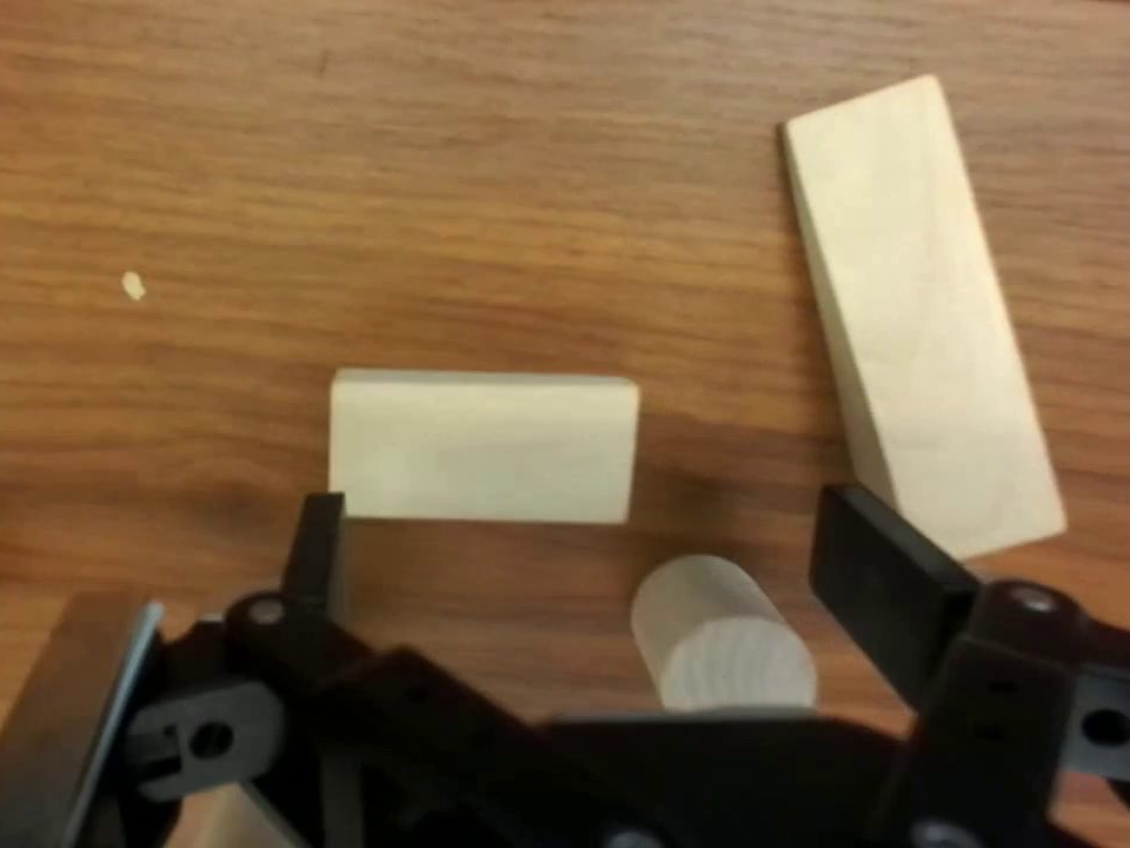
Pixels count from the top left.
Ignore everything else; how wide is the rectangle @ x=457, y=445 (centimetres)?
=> 2.8
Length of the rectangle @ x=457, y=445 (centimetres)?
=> 5.7
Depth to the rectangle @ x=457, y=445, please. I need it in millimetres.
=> 163
